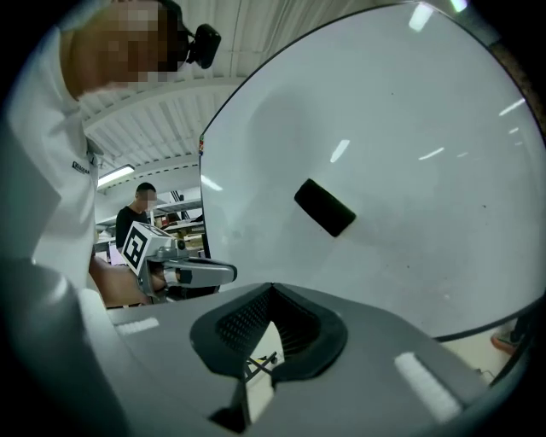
The camera is separated from the spot at pixel <282, 205> by 31.1 cm.
Of the spot at pixel <380, 168> and the spot at pixel <322, 160>, the one nearer the lens is the spot at pixel <380, 168>.
For the eraser at <325, 206> versus the spot at pixel <178, 194>, closer to the camera is the eraser at <325, 206>.
The distance from the camera to the spot at pixel <227, 230> is 47.3 cm.
Between the spot at pixel <362, 234> and the spot at pixel <281, 270>, the object deeper in the scene is the spot at pixel <281, 270>.
